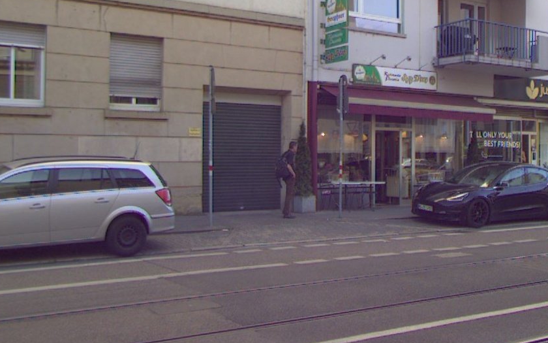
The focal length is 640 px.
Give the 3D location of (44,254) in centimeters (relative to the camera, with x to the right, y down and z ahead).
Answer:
(-348, 120, 1027)

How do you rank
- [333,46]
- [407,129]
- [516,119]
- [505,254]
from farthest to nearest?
[516,119] → [407,129] → [333,46] → [505,254]

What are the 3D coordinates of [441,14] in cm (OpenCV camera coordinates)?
(549, -495, 2045)

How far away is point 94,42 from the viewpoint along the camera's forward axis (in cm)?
1404

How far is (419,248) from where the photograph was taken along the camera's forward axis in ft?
32.5

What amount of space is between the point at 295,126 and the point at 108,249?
7041 millimetres

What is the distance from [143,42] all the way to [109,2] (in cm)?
111

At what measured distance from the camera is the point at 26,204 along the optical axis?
9860 millimetres

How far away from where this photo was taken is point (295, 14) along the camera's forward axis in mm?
16278

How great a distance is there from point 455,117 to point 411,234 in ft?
30.3

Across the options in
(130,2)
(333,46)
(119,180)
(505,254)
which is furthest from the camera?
(333,46)

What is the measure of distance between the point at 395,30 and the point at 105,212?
423 inches

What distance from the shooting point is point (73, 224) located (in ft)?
33.5

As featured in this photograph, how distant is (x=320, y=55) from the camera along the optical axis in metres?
16.8

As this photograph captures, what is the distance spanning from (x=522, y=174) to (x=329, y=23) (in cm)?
609

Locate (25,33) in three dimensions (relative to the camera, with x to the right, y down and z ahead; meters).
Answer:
(-5.07, -2.73, 13.61)

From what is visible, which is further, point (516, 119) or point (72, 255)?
point (516, 119)

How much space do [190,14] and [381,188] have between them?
322 inches

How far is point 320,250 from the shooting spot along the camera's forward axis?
1009 centimetres

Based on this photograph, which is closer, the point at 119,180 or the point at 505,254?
the point at 505,254

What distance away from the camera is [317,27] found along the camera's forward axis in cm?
1673

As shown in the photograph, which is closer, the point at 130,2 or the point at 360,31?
the point at 130,2

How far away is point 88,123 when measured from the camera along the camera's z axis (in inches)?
554
